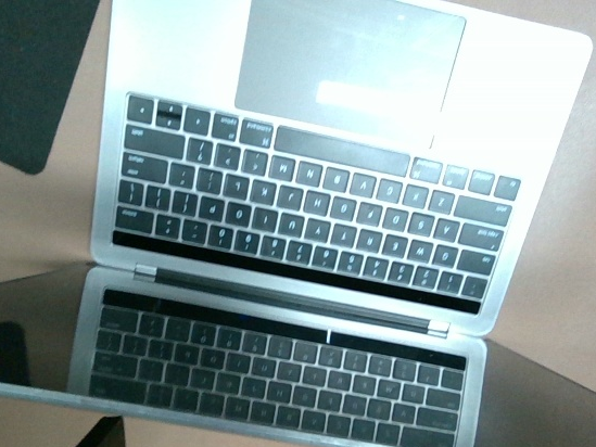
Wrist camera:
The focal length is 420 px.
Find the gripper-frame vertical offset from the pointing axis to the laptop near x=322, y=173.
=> 11.4 cm up
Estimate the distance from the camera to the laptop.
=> about 28.6 cm
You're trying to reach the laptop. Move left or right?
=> right
